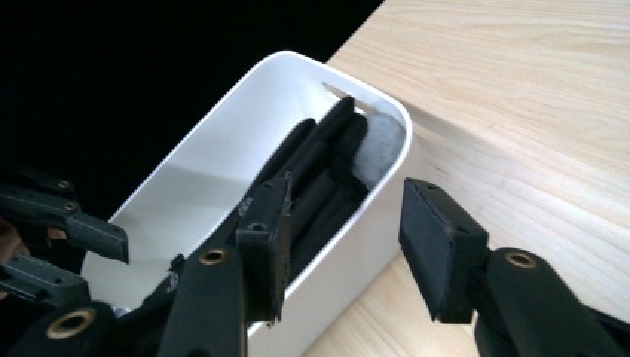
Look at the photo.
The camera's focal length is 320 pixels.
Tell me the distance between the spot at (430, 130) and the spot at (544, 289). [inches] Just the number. 9.6
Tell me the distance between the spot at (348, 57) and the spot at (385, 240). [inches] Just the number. 10.8
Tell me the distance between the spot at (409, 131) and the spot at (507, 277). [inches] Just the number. 4.9
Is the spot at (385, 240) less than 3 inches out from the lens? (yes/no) no
